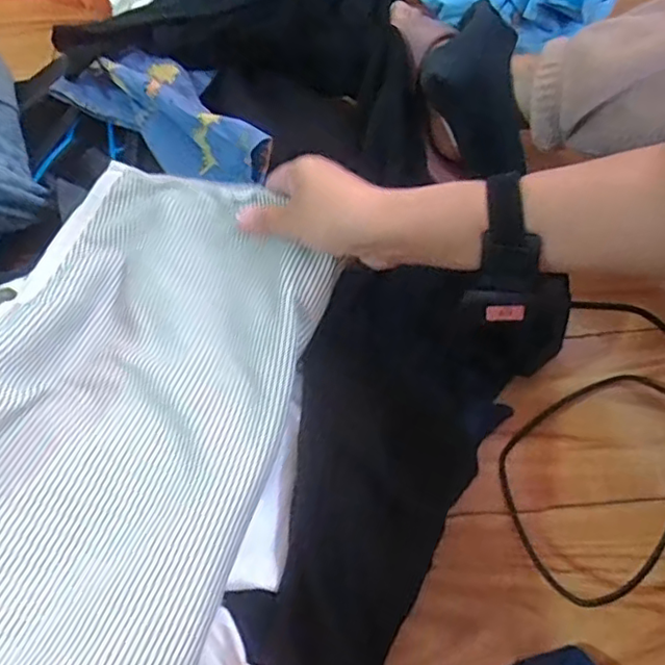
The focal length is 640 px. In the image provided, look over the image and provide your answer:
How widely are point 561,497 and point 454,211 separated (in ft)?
1.013

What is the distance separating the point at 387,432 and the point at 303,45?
0.413 metres

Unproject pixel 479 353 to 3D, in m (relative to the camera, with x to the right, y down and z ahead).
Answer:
(0.129, 0.017, 0.563)

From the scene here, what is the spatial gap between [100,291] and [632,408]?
0.455 m

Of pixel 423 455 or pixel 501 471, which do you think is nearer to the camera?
pixel 423 455

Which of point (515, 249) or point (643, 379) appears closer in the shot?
point (515, 249)

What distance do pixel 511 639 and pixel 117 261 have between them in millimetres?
416

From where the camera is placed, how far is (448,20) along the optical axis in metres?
0.679

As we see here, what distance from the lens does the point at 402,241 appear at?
393 mm

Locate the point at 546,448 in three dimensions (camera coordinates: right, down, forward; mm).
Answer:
(190, 100, 573)

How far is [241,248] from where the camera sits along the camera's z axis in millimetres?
465

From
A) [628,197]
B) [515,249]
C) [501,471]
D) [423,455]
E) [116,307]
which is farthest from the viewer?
[501,471]

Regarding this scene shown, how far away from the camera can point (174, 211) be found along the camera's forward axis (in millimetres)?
478

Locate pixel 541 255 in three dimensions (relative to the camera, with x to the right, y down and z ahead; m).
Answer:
(0.126, -0.047, 0.375)

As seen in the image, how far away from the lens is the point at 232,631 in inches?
18.19

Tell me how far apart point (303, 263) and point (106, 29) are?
369 millimetres

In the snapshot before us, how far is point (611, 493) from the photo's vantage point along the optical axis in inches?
21.92

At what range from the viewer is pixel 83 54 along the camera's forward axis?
605 millimetres

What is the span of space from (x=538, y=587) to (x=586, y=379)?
180 mm

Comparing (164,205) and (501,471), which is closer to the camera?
(164,205)

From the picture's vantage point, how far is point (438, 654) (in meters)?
0.524

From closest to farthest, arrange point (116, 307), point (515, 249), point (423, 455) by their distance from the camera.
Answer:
point (515, 249)
point (116, 307)
point (423, 455)

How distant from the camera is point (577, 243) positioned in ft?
1.154
